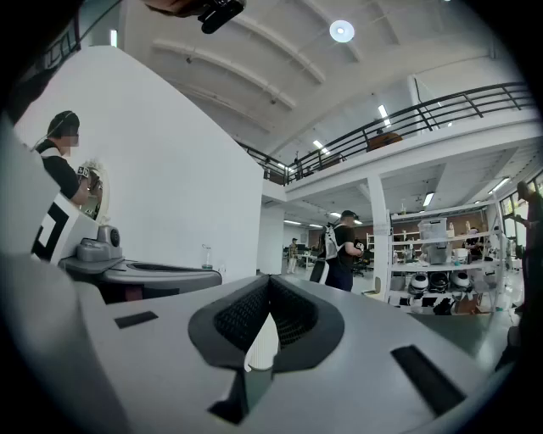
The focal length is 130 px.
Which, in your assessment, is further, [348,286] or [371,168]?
[371,168]

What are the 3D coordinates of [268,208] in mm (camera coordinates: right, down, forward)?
(-134, -215, 4677)

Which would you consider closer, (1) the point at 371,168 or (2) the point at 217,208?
(2) the point at 217,208

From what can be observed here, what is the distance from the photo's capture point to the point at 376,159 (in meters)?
1.811

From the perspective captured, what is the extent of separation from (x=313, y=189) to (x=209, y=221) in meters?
2.553

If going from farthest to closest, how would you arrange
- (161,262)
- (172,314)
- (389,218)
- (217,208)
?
(389,218), (217,208), (161,262), (172,314)

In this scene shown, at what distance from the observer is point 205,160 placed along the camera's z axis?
1.112 m

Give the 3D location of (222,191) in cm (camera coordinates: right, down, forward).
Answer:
(-48.2, -23.1, 119.2)

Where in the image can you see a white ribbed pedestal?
(262, 342)

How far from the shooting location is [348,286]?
1.333m

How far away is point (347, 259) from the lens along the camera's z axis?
1378 mm

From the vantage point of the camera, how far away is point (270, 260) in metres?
4.449

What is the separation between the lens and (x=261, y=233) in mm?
4378

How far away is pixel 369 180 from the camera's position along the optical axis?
194.0 centimetres

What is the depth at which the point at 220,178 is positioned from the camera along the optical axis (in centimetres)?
119.1

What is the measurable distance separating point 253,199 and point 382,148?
2377 mm

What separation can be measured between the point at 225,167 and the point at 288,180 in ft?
9.474

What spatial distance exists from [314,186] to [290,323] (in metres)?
3.143
